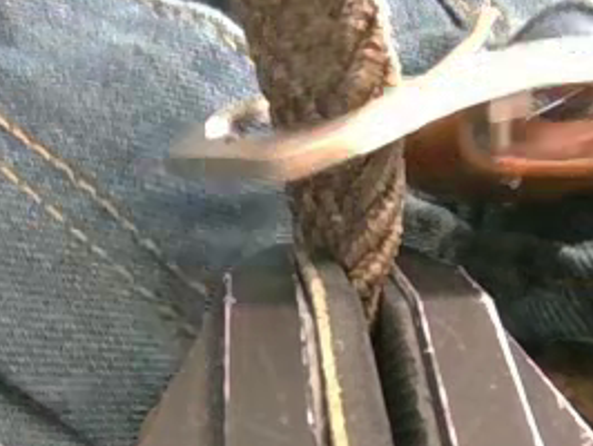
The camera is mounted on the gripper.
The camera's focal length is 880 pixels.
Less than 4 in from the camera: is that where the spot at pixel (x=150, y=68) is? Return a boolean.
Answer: false
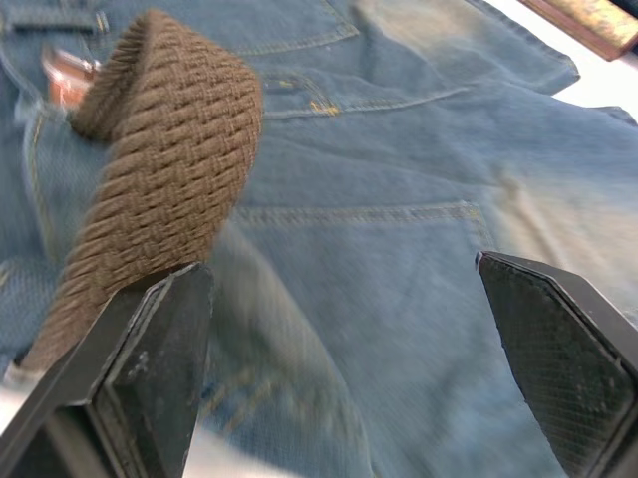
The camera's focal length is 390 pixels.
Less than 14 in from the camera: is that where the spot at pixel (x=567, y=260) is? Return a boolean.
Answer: true
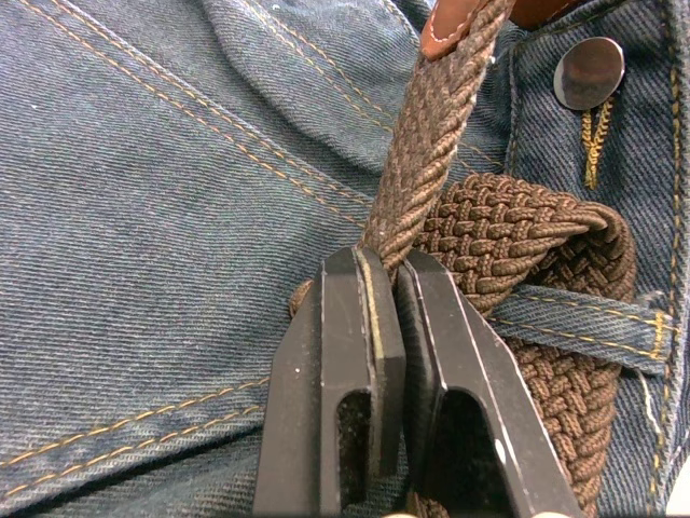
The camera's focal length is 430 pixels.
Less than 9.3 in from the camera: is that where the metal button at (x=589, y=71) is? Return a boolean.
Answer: true
